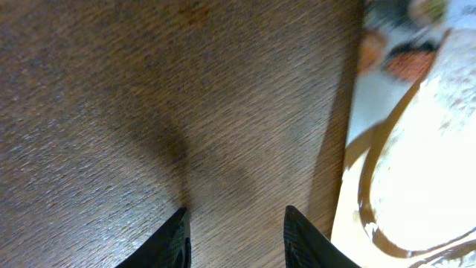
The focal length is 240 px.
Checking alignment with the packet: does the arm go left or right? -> Right
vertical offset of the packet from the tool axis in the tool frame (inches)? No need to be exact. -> Down 1 in
